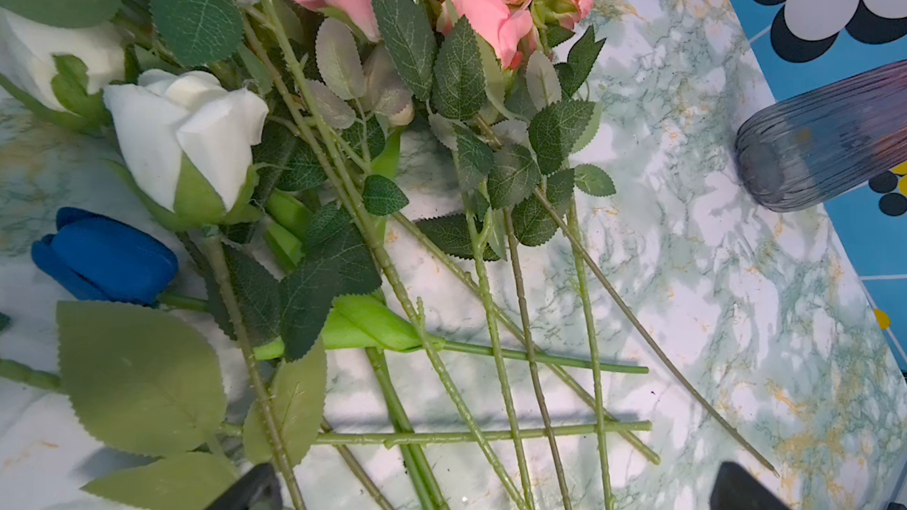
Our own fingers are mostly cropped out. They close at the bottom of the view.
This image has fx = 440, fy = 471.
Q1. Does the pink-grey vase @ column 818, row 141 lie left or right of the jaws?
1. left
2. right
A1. 2

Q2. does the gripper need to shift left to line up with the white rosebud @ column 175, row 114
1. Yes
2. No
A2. 1

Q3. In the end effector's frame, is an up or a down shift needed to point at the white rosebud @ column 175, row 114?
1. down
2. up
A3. 2

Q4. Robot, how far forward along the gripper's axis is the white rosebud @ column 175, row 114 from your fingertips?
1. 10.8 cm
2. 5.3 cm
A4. 1

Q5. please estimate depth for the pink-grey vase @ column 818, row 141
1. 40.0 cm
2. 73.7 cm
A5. 1

